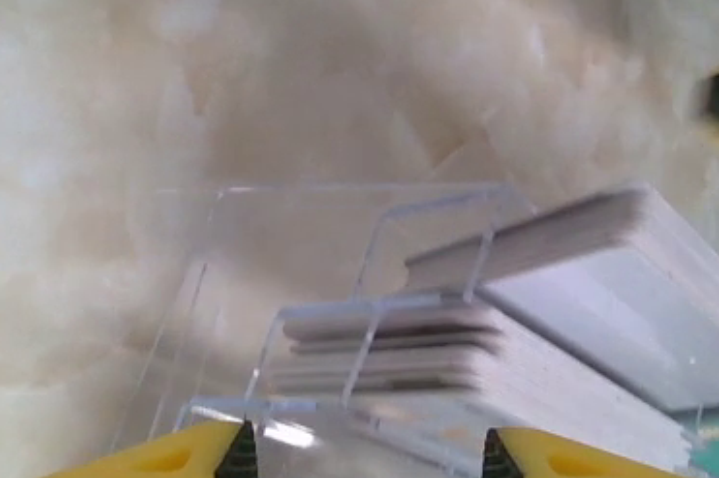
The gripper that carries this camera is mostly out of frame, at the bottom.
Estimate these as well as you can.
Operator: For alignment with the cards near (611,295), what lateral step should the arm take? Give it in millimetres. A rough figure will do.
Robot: 45 mm to the right
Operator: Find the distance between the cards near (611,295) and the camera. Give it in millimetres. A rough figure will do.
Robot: 143 mm
